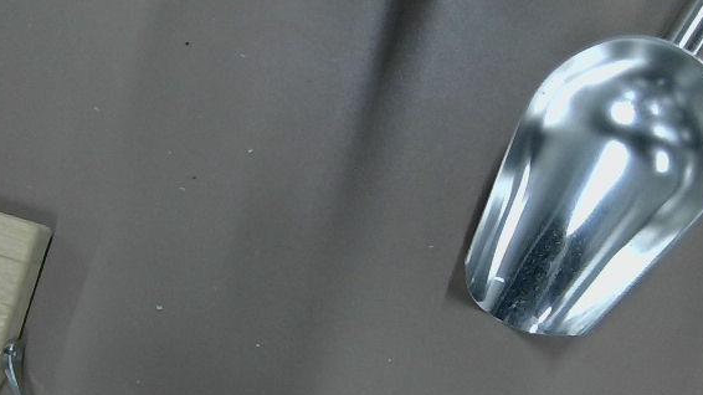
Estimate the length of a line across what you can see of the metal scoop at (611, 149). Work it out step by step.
Real span ~ 9.9 cm
Opposite edges: (541, 82), (690, 225)
Span in the image = sqrt((690 - 541)**2 + (225 - 82)**2) = 207 px
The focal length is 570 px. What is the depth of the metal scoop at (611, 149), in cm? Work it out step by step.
Depth = focal length * real span / span in the image = 570 * 9.9 / 207 = 27.3 cm
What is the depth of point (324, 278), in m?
0.305
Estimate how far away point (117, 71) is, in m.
0.310
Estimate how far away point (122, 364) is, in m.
0.302
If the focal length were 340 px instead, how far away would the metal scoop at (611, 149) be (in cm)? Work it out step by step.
Depth = focal length * real span / span in the image = 340 * 9.9 / 207 = 16.3 cm
